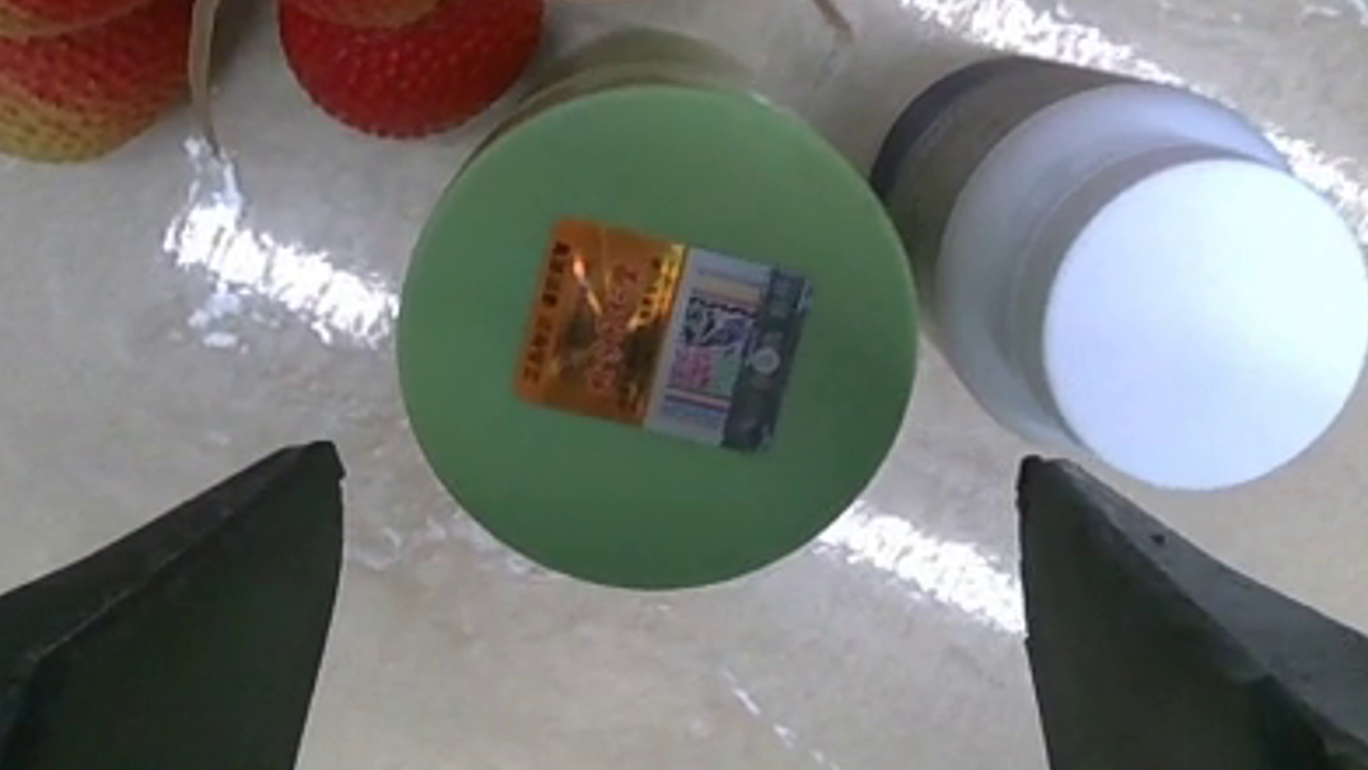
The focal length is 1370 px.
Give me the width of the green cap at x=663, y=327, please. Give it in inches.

1.9 inches

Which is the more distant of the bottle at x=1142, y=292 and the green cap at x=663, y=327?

The bottle

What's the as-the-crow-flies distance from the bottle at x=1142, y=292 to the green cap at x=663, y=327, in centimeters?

5.5 centimeters

